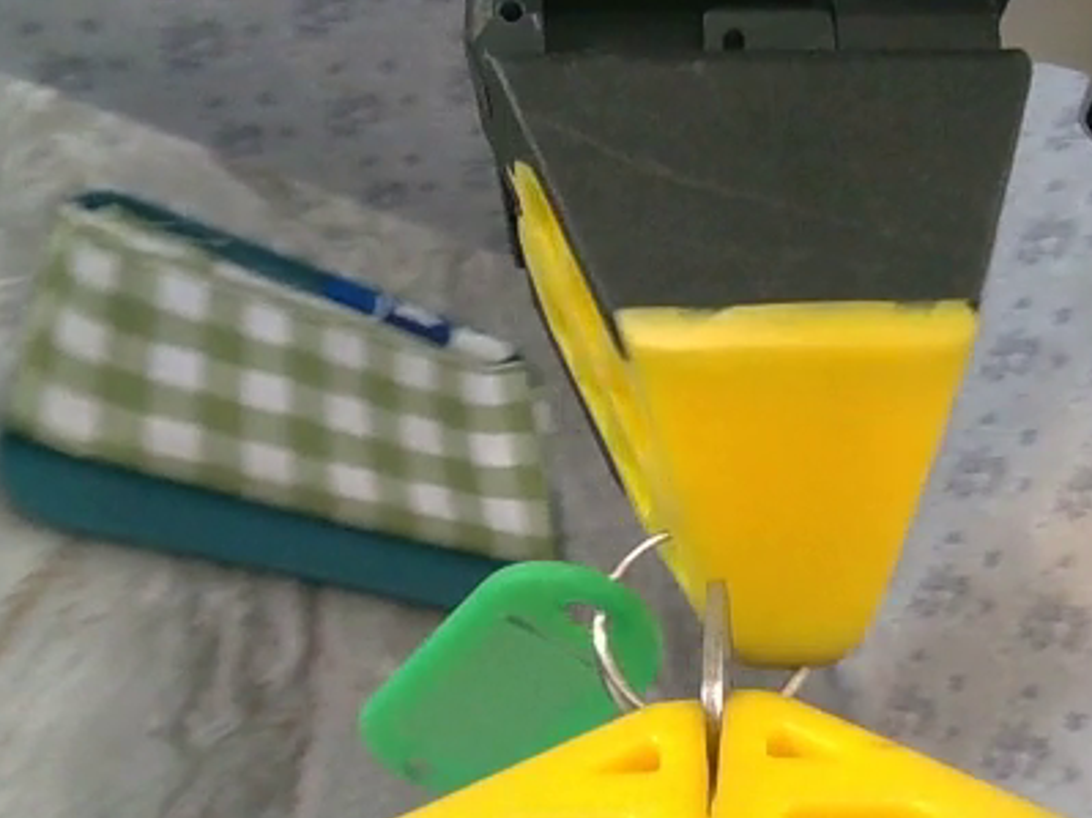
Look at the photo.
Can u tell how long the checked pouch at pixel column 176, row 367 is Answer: around 29.3 cm
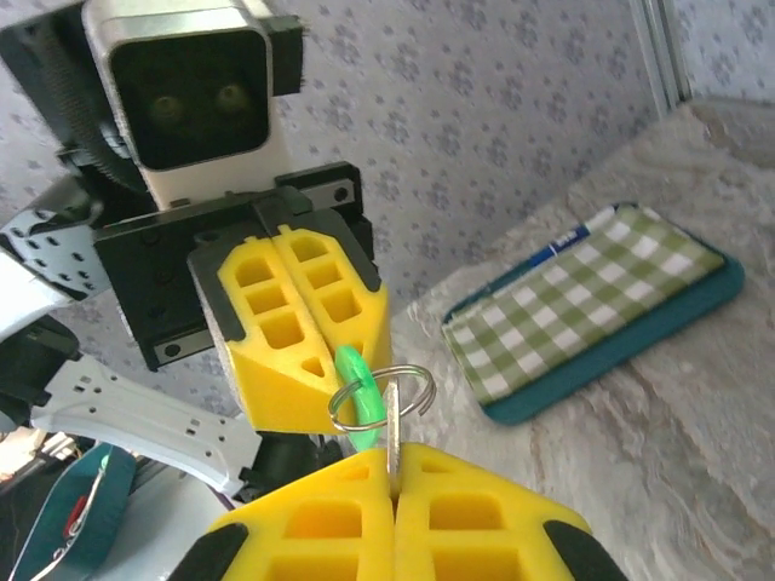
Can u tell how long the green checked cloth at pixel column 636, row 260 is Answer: around 29.6 cm
